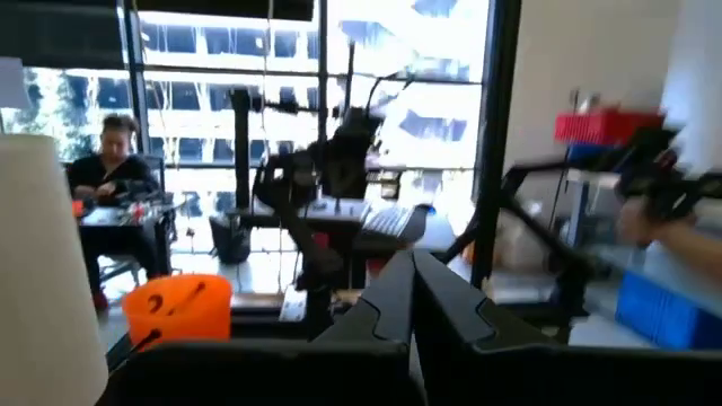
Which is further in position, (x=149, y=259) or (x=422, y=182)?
(x=422, y=182)

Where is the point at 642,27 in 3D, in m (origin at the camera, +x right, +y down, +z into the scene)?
(2.303, -1.482, 2.992)

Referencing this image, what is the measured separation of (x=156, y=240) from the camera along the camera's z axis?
87.09 inches

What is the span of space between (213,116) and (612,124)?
308.2cm

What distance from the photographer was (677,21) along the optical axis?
2987 mm

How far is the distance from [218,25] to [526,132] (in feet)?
9.273

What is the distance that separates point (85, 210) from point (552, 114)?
3.420m

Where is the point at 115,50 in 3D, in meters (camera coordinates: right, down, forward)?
(-2.101, -1.322, 3.054)

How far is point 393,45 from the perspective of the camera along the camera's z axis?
332.2 cm

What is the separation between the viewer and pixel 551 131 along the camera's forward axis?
316.3 centimetres

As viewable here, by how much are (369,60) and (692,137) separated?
2677mm

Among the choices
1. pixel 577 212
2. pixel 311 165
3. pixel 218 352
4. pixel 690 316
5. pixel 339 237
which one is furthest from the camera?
pixel 577 212

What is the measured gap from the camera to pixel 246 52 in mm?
3211

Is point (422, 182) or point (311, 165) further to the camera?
point (422, 182)

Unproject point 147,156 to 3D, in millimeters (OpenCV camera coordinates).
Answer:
(-1625, -378, 2717)

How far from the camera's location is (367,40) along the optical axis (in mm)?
3292

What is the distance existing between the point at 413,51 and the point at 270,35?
129.2 cm

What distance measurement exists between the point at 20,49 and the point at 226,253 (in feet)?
7.694

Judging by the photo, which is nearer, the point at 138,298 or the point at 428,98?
the point at 138,298

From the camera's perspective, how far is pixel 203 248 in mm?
3477

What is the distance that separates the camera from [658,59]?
3060 millimetres

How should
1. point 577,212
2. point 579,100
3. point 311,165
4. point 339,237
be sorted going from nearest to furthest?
point 311,165
point 339,237
point 577,212
point 579,100

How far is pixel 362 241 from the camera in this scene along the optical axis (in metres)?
1.184
